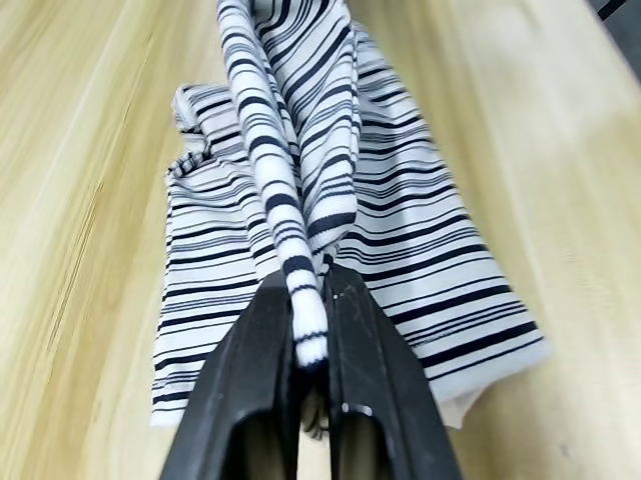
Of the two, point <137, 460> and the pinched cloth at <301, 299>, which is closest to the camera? the pinched cloth at <301, 299>
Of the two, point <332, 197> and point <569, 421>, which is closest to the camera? point <332, 197>
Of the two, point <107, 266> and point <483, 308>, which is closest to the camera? point <483, 308>
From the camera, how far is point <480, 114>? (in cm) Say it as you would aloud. twenty centimetres
